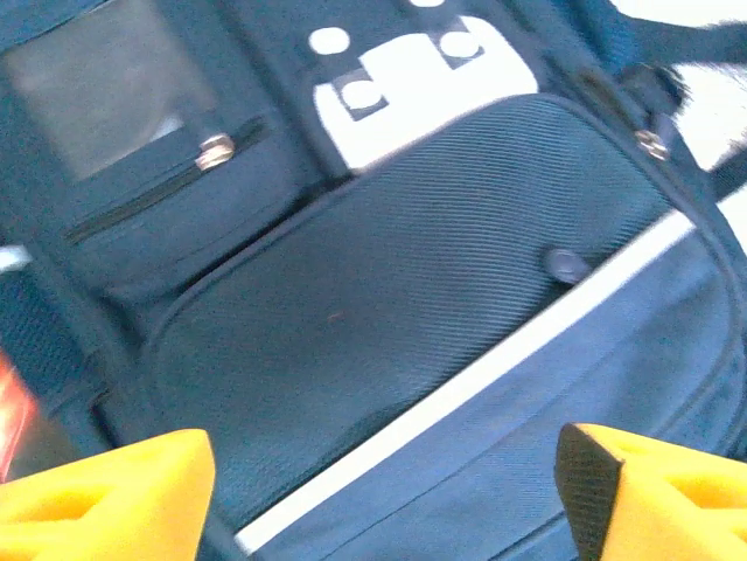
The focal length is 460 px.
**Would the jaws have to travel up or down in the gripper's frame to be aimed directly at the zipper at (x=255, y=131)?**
Up.

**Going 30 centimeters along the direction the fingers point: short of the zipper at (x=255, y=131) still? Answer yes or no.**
No.

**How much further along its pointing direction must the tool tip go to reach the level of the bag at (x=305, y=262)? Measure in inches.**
4.4 inches.

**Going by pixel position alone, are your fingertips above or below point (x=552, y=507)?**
Above.

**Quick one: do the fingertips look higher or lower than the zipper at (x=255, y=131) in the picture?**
Lower.

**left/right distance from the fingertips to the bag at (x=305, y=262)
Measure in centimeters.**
3.3 centimeters left.

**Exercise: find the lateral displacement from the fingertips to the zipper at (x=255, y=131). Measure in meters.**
0.064 meters left.

